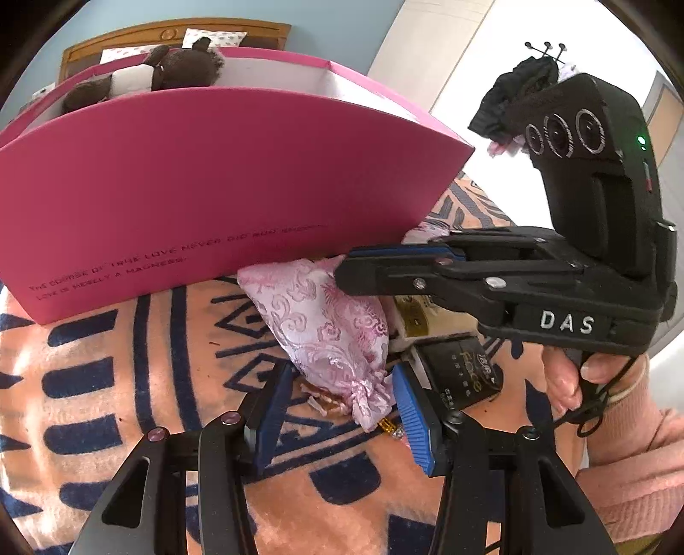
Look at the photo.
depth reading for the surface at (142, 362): 9.2 centimetres
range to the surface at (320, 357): 11.2 centimetres
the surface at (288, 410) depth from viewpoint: 10.9 centimetres
